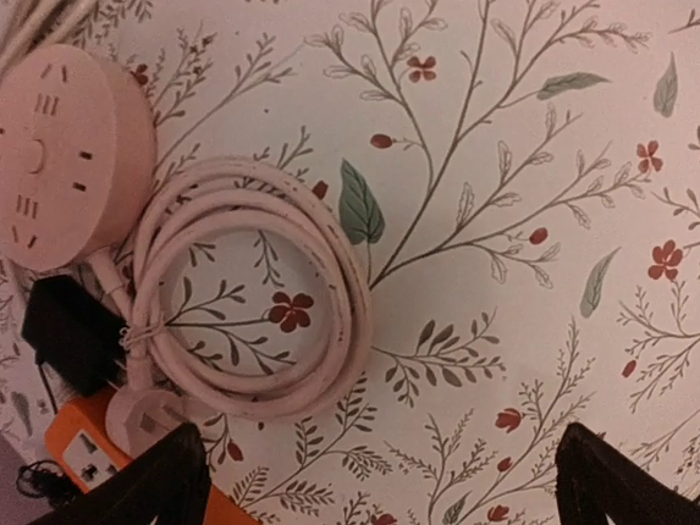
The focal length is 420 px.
### From the tips of the fingers, how far forward along the approach axis is the power strip?
26 millimeters.

### Sideways distance, fingertips to the power strip?
Left 140 millimeters.

### Which vertical adjustment, up or down in the camera picture, aims the jaws straight at the power strip?
Down.

